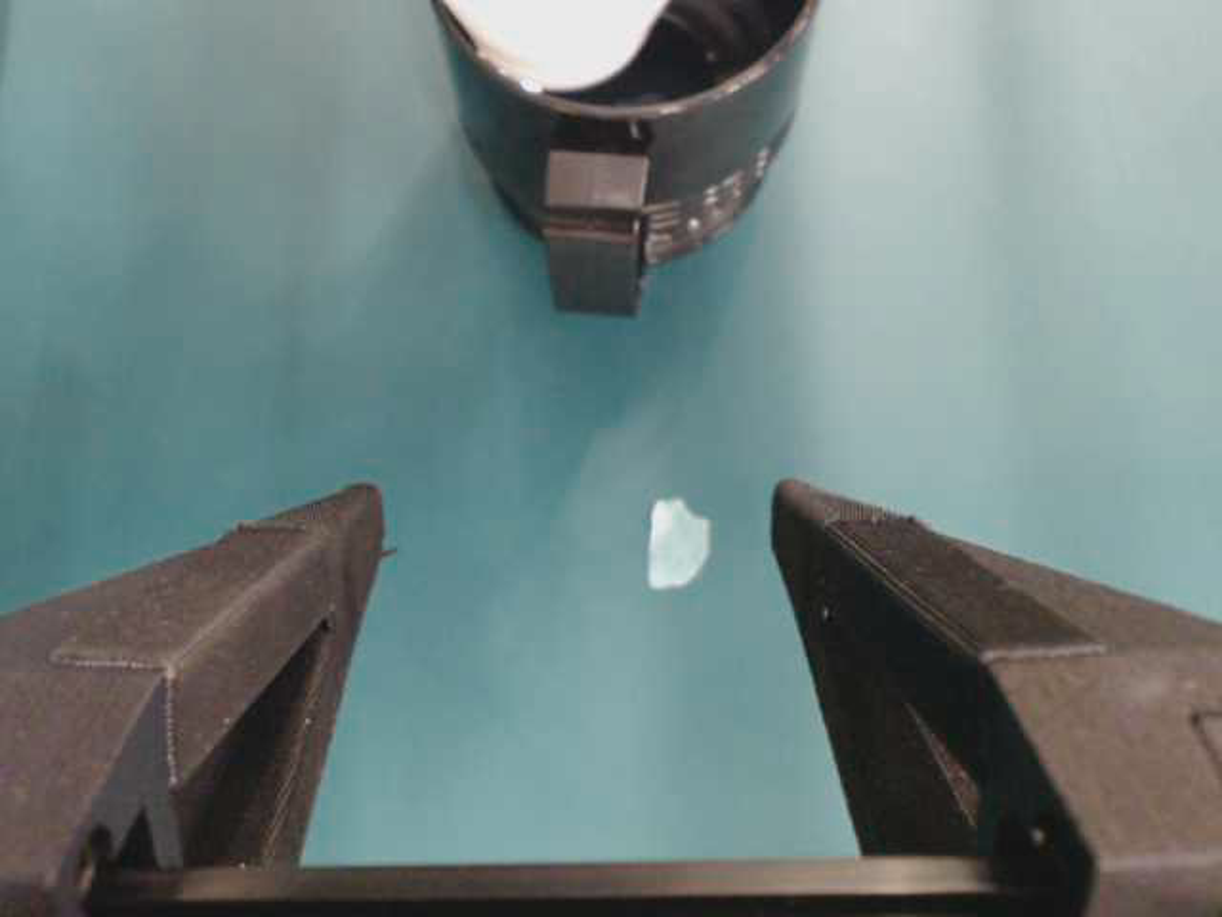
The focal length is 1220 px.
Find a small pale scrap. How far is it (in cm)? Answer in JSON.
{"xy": [680, 535], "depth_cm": 24.4}
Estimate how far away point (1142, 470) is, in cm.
24.4
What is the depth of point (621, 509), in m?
0.246
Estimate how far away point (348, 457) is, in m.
0.251
